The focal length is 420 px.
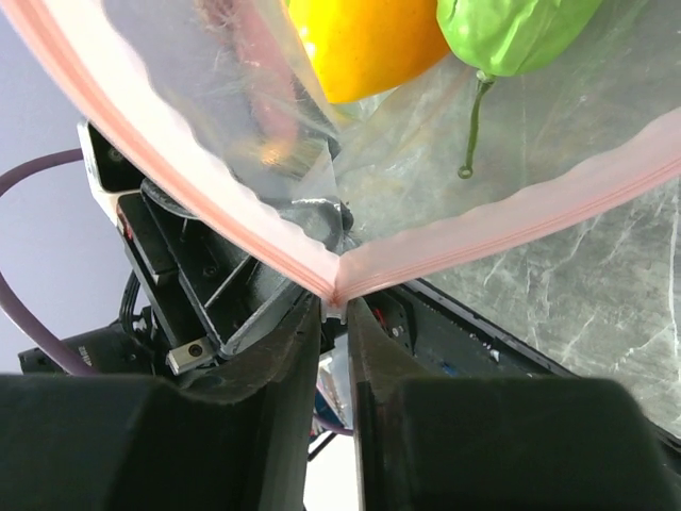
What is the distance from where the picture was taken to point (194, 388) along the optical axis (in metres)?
0.069

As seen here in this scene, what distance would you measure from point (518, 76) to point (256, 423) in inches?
8.69

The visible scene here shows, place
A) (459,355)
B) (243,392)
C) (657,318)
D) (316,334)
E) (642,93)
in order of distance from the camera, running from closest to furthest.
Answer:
(243,392)
(316,334)
(642,93)
(657,318)
(459,355)

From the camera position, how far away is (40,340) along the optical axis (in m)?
0.184

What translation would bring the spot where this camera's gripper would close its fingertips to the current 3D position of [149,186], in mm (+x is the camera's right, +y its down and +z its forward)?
(-94, -52, 59)

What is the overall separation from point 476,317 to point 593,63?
0.209 meters

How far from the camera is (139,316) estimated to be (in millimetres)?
255

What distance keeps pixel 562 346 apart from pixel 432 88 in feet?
0.587

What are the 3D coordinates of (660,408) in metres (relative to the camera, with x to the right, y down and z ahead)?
(0.162, 0.080, 0.214)

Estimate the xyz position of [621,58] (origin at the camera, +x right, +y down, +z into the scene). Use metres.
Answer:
(0.111, -0.080, 0.168)

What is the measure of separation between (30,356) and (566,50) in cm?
30.8

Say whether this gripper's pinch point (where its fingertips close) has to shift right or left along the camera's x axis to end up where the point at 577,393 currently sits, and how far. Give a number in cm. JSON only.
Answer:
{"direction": "right", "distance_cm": 2.4}

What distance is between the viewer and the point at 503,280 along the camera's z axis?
0.947 feet

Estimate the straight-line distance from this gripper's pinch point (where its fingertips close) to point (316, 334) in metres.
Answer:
0.021

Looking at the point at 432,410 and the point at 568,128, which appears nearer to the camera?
the point at 432,410

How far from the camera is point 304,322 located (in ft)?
0.375

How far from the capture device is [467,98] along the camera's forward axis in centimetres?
24.8

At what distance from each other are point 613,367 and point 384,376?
0.213 m

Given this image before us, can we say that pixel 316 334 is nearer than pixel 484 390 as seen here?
No

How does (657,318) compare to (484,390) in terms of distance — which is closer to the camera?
(484,390)

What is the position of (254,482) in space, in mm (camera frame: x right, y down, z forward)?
(-14, 35, 63)

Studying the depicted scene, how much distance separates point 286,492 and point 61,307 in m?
0.706

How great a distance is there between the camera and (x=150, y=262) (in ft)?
0.653

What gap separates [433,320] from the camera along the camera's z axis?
39.8cm

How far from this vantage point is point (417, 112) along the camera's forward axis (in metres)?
0.263

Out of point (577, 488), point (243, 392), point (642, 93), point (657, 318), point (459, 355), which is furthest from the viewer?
point (459, 355)

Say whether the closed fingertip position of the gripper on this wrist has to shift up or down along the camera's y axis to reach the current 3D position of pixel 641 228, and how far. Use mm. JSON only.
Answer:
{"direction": "up", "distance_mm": 30}
